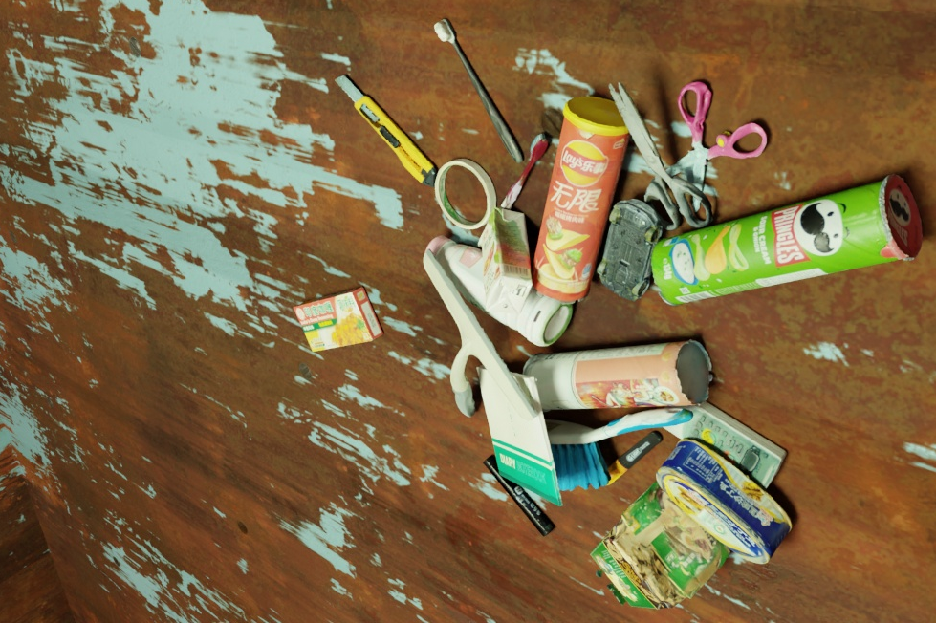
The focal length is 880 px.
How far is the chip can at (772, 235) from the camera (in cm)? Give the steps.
Edge pixels: (651, 266), (919, 213)
Real size parallel to the image plane ≈ 24.8 cm
Size in the image = √((919 − 651)² + (266 − 213)²) = 273 px
Depth = focal length × real size / size in the image = 880 × 24.8 / 273 = 79.9 cm
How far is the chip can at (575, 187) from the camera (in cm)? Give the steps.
Edge pixels: (601, 97), (560, 300)
Real size parallel to the image plane ≈ 21.6 cm
Size in the image = √((601 − 560)² + (300 − 97)²) = 207 px
Depth = focal length × real size / size in the image = 880 × 21.6 / 207 = 91.8 cm
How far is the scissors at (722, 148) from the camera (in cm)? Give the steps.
Edge pixels: (696, 80), (656, 199)
Real size parallel to the image plane ≈ 12.0 cm
Size in the image = √((696 − 656)² + (199 − 80)²) = 126 px
Depth = focal length × real size / size in the image = 880 × 12.0 / 126 = 83.8 cm
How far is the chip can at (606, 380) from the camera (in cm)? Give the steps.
Edge pixels: (522, 372), (709, 356)
Real size parallel to the image plane ≈ 21.0 cm
Size in the image = √((709 − 522)² + (372 − 356)²) = 188 px
Depth = focal length × real size / size in the image = 880 × 21.0 / 188 = 98.3 cm
